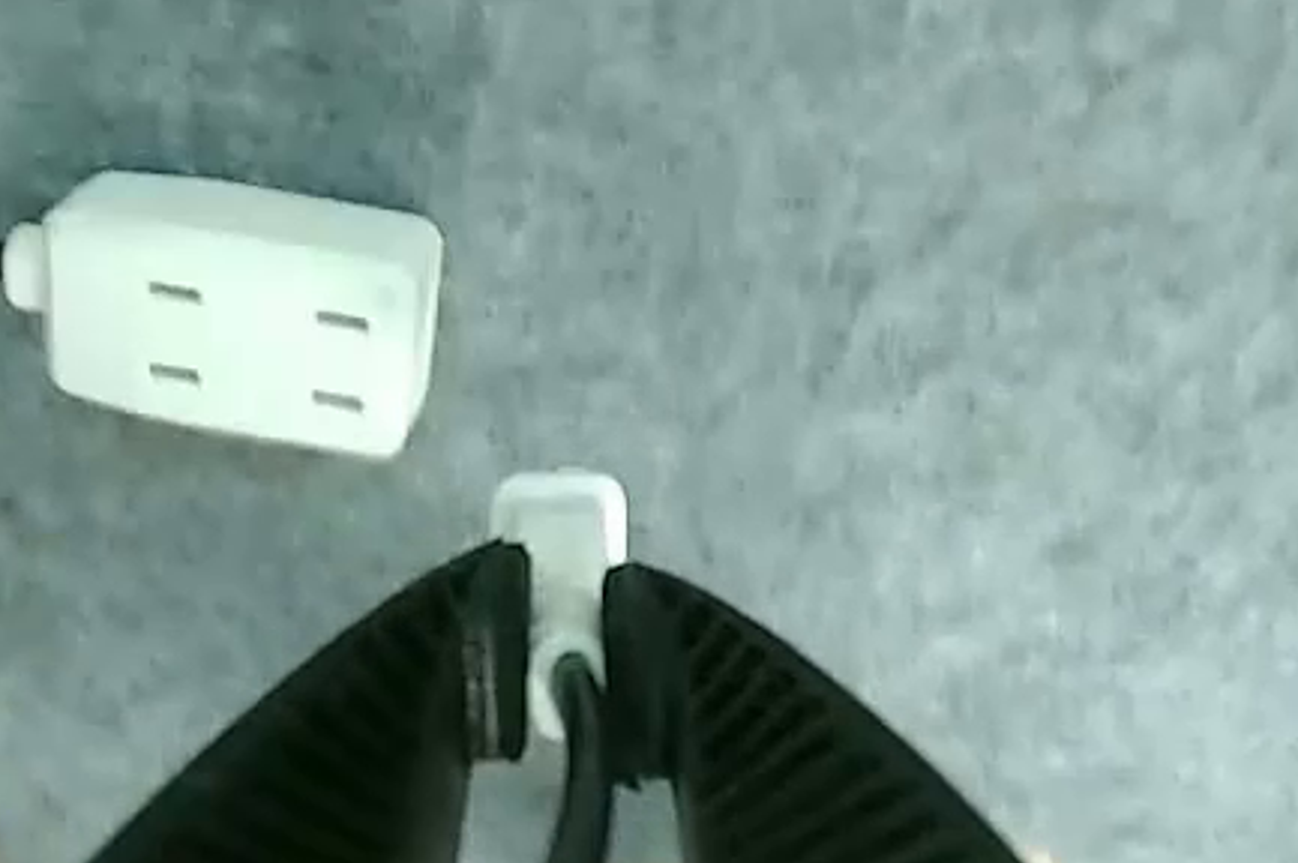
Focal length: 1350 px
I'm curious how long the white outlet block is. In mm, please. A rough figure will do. 58mm
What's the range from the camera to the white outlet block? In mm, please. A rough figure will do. 179mm
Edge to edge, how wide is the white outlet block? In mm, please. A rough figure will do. 34mm
